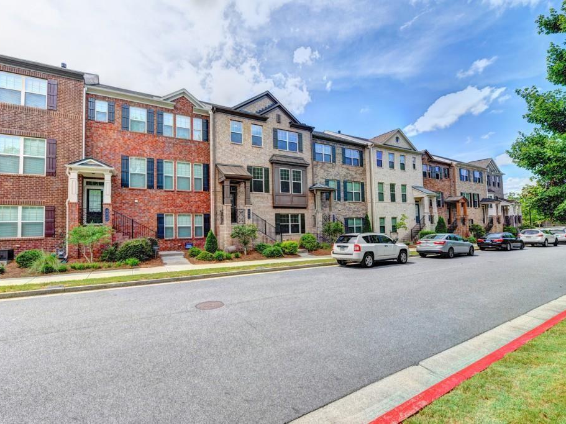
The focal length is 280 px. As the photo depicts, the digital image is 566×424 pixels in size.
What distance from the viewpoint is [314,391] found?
135 inches

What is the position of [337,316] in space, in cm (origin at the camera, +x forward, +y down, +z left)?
(622, 233, -119)

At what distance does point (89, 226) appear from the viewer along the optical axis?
1285 centimetres

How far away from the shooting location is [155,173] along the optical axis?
17671mm

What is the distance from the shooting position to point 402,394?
340 cm

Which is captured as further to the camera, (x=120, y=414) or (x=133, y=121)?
(x=133, y=121)

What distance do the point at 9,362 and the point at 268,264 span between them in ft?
33.7

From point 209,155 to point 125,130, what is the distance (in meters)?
5.47

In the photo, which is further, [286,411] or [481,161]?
[481,161]

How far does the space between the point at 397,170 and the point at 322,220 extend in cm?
1274

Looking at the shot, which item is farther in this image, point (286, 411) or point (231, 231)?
point (231, 231)

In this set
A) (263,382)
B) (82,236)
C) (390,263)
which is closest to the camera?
(263,382)

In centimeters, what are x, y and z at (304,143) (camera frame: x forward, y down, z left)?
(2387, -590, -176)

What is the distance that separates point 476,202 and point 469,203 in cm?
203

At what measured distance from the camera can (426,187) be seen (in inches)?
1352

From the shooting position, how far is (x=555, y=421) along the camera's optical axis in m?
2.82

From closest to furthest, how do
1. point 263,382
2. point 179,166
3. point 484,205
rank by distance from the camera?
1. point 263,382
2. point 179,166
3. point 484,205

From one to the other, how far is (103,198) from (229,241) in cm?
789

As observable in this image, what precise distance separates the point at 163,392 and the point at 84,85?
62.8ft

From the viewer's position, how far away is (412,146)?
32344 mm

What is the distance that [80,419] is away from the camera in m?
2.81

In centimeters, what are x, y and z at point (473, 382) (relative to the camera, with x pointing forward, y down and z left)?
(356, 212, -235)

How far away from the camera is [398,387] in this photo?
3553 mm
